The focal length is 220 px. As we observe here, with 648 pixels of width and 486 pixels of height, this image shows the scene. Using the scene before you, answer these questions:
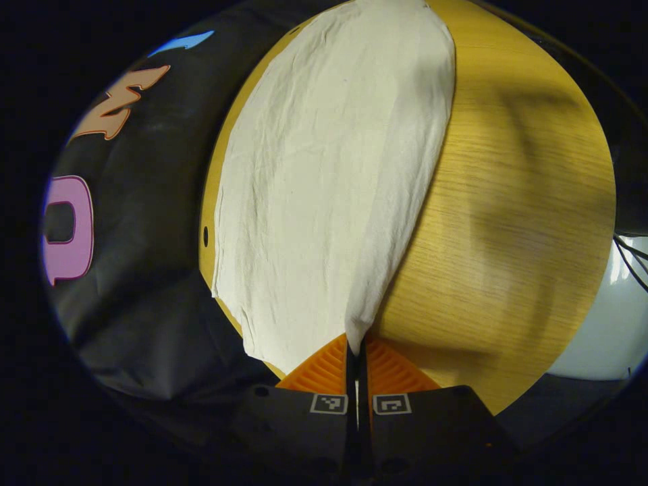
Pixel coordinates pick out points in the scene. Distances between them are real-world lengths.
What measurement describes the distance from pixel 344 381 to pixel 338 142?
0.543ft

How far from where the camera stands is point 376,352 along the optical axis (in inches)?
4.05

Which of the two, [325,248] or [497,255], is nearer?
[497,255]

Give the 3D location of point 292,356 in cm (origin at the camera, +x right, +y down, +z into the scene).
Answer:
(-3.8, 13.3, 19.6)

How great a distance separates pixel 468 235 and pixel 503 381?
9.5 cm

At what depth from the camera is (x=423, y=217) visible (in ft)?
0.325

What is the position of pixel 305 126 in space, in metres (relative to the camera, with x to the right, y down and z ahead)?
(-0.022, -0.120, 0.172)

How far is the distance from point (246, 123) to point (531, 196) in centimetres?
40.0

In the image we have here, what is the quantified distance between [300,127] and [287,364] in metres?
0.278

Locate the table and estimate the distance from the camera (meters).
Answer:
(509, 223), 0.067 meters

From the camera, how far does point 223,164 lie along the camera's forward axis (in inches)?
14.72

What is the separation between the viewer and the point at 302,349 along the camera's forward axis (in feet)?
0.596

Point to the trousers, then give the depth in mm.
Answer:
(327, 175), 149 mm

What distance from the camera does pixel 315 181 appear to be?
0.159 m

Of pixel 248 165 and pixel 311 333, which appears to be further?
pixel 248 165

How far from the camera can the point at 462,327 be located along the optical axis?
8.4 centimetres

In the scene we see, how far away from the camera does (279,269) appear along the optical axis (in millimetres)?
197

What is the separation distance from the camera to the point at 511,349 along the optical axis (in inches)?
2.43

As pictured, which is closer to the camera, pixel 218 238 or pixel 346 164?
pixel 346 164
